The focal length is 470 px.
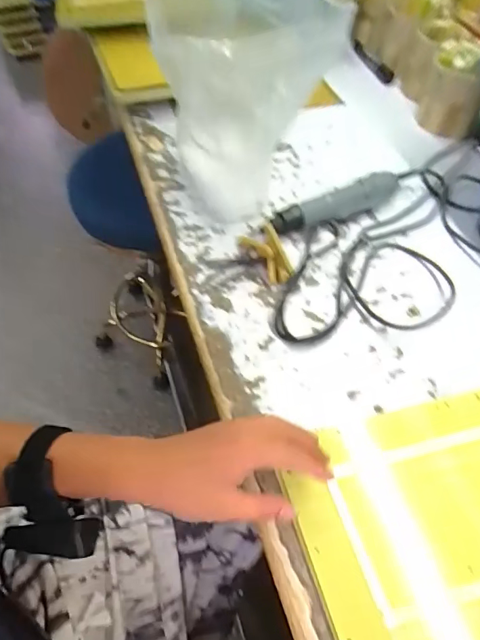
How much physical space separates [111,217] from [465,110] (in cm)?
69.8

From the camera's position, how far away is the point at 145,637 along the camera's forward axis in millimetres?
403

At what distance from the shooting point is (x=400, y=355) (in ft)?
1.615

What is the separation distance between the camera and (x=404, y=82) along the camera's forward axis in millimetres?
864

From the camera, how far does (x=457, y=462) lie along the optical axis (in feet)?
1.352

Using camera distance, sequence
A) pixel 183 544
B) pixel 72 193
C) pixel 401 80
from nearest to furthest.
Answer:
1. pixel 183 544
2. pixel 401 80
3. pixel 72 193

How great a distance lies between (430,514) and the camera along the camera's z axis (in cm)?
38.5

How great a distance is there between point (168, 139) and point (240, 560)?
0.578 meters

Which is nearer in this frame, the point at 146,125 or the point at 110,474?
the point at 110,474

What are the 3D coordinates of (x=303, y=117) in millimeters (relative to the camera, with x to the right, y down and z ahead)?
(94, -296, 716)

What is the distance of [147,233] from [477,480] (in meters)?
0.743

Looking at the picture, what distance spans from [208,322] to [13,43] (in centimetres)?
234.0

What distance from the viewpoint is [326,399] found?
0.455 m

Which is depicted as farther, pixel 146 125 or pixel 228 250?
pixel 146 125

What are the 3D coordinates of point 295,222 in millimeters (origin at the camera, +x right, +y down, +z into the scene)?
(69, -119, 589)

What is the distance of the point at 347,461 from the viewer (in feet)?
1.341

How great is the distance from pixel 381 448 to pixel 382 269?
23.5 cm

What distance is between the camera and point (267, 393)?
0.460 meters

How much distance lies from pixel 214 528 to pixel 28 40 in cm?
233.9

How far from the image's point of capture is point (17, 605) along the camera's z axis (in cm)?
38.7

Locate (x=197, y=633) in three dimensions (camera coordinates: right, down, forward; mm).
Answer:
(-50, 365, 511)

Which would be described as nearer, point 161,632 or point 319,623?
point 319,623

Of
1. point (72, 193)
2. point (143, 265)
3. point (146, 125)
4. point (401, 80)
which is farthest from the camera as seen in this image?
point (143, 265)
